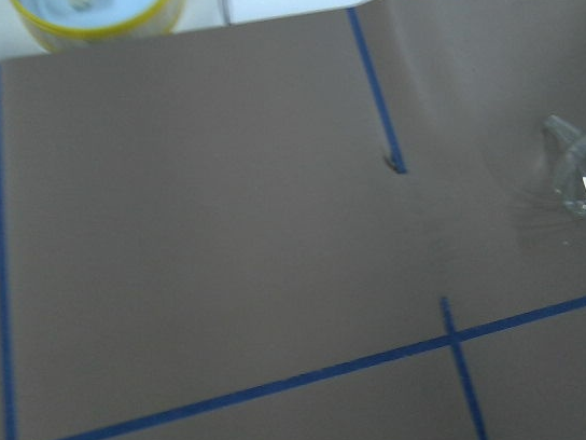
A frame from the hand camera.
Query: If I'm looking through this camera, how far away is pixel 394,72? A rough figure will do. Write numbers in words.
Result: twenty-three inches
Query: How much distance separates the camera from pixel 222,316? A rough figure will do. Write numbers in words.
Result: nineteen inches
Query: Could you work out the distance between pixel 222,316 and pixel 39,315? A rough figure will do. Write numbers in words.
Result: seven inches
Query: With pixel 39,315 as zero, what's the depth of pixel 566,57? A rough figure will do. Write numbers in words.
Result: five inches
